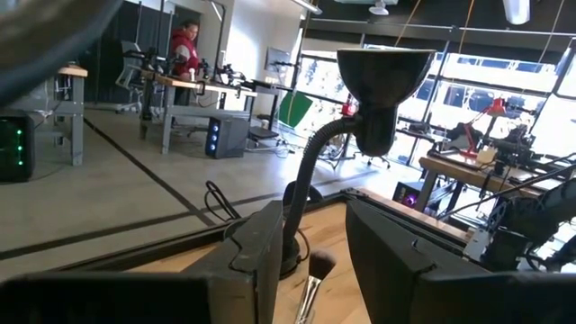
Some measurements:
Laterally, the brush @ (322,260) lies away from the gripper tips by 0.020 m to the right.
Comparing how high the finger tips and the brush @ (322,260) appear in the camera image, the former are higher.
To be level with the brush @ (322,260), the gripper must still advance 0.130 m.
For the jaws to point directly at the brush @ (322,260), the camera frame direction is down.
